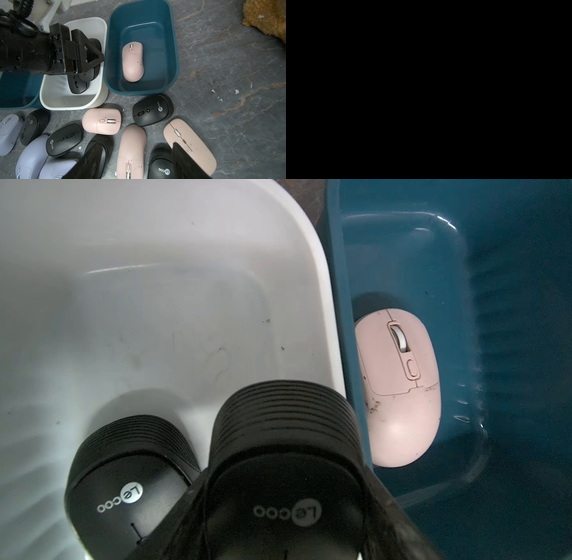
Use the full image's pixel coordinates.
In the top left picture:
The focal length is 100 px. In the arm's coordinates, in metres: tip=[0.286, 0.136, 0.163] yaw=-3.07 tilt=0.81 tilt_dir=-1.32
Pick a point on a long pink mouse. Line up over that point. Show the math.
Long pink mouse: pixel (131, 139)
Spot straight below the gripper: (150, 134)
Offset right in the picture ≈ -0.038 m
Offset up in the picture ≈ -0.008 m
Picture right, in the arm's axes = (cos(yaw), sin(yaw)) = (cos(-3.07), sin(-3.07)) = (-0.997, -0.072)
Picture up, in the arm's axes = (-sin(yaw), cos(yaw)) = (0.072, -0.997)
Move = offset right × picture right + offset up × picture up = -0.038 × (-0.997, -0.072) + (-0.008) × (0.072, -0.997) = (0.037, 0.011) m
Goal = tip + move = (0.286, 0.136) + (0.037, 0.011) = (0.323, 0.147) m
Length of the move = √(0.037² + 0.011²) = 0.039 m
Lined up already (within 0.02 m)? 0.039 ≥ 0.02, so no
